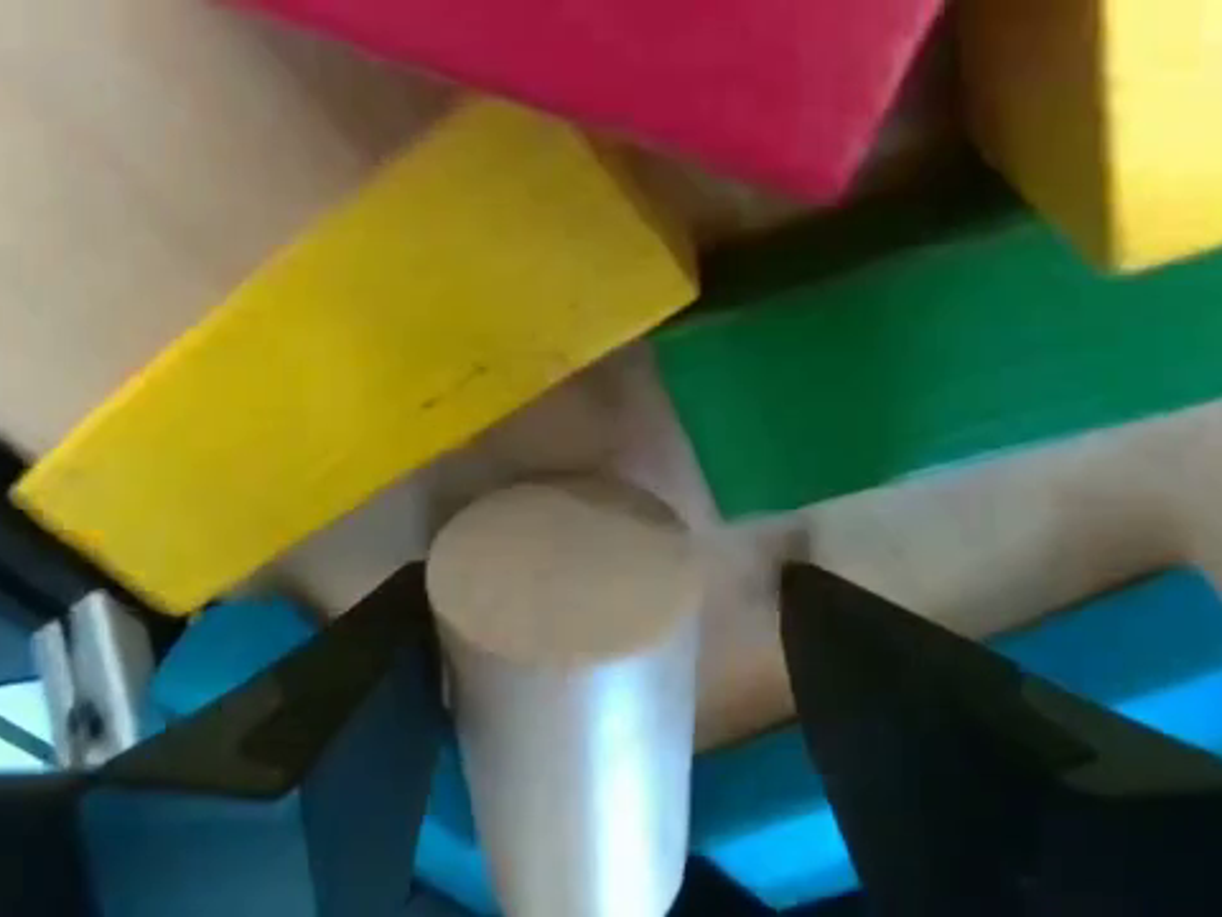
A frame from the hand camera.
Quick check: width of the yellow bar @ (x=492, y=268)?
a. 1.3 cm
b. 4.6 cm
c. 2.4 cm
c

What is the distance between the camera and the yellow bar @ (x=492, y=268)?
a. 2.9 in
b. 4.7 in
a

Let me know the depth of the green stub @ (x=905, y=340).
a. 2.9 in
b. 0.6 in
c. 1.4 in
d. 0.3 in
a

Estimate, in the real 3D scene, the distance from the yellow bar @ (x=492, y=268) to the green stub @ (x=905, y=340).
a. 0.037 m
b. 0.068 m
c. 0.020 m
a

